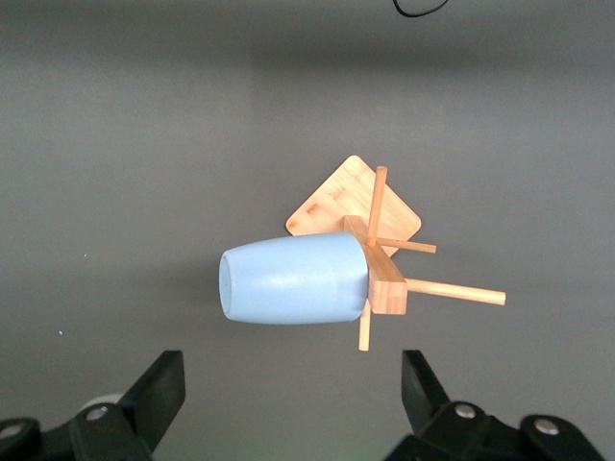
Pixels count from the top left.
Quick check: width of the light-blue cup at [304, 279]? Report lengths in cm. 6.6 cm
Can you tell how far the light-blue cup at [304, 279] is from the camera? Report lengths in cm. 27.1 cm
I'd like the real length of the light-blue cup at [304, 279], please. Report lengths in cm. 11.3 cm
